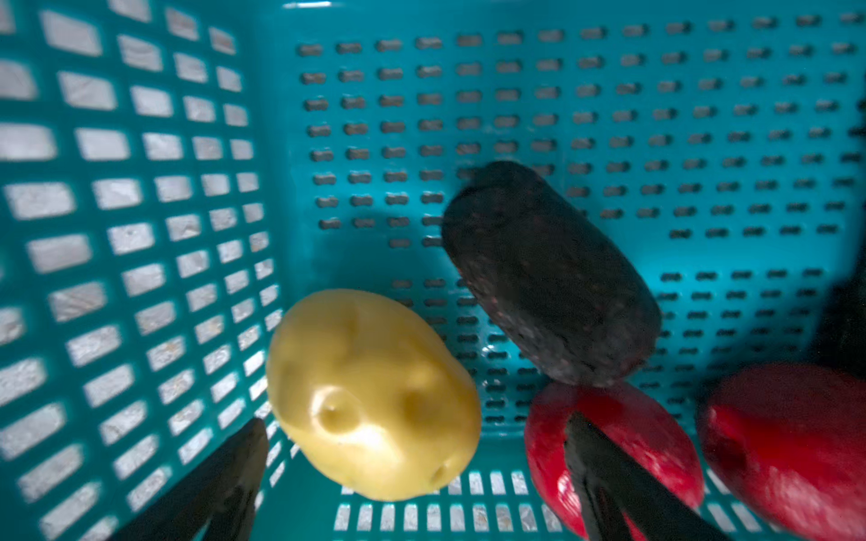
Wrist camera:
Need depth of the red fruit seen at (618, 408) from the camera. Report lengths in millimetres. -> 117 mm.
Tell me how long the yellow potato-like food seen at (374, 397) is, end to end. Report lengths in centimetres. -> 8.3 cm.
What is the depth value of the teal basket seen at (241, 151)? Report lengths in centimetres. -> 11.0 cm.
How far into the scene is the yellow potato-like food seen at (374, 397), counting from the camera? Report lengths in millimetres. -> 98 mm.
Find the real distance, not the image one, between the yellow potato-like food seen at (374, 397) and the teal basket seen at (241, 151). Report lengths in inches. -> 3.7 in.
